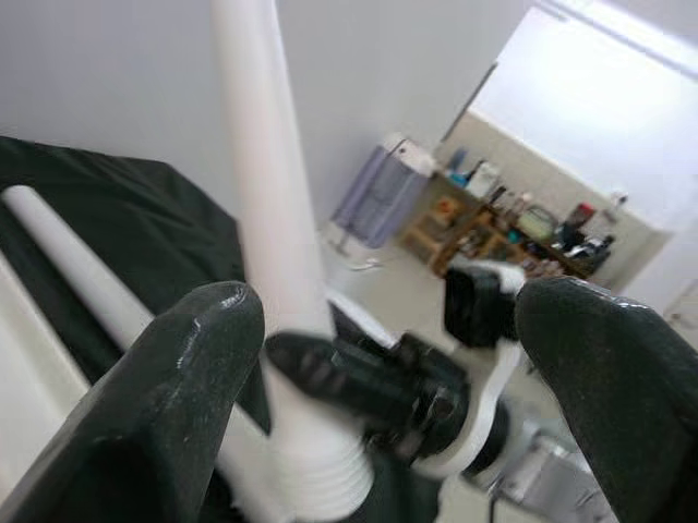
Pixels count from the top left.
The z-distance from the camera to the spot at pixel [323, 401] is 7.9in.
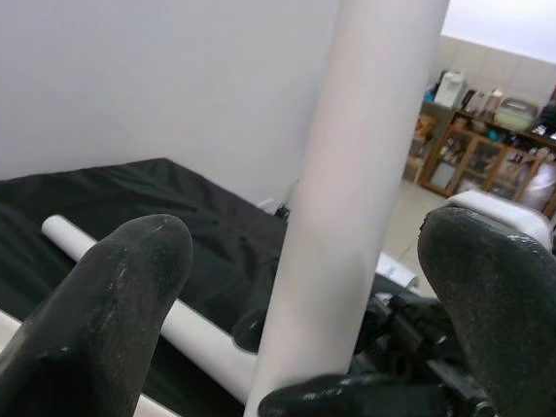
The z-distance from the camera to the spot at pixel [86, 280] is 2.5in.
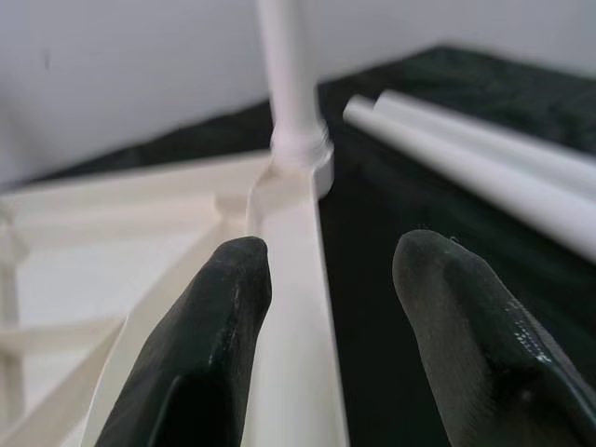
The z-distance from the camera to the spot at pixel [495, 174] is 10.6in.
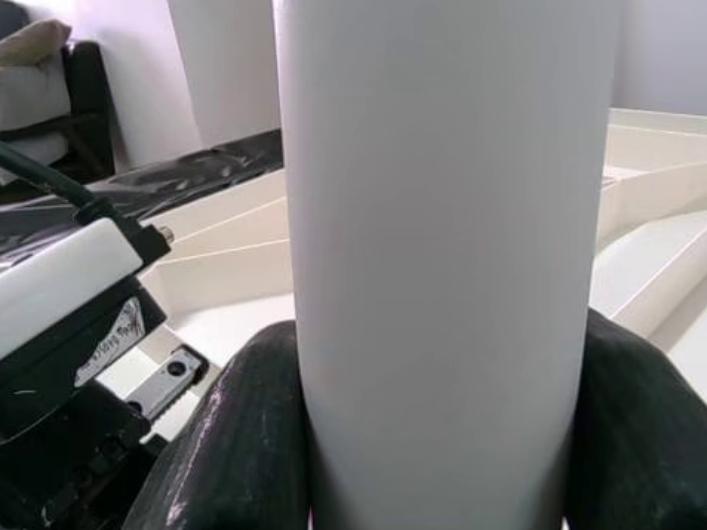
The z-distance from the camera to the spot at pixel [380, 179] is 2.3in.
